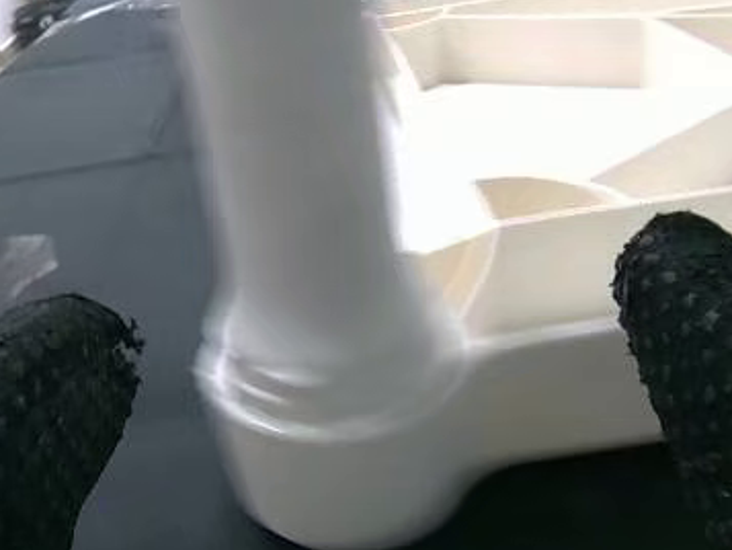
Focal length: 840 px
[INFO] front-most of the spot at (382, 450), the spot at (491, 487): spot at (382, 450)
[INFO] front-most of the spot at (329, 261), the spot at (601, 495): spot at (329, 261)
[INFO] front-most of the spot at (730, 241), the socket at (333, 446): spot at (730, 241)
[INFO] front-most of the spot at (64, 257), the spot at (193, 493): spot at (193, 493)
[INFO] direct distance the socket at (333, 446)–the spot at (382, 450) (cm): 1.0
